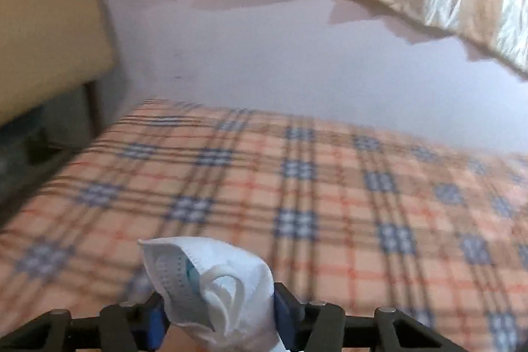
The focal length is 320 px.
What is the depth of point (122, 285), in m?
0.223
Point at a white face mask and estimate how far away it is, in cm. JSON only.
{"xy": [214, 288], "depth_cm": 11.0}
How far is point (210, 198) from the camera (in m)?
0.307
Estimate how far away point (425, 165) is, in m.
0.367
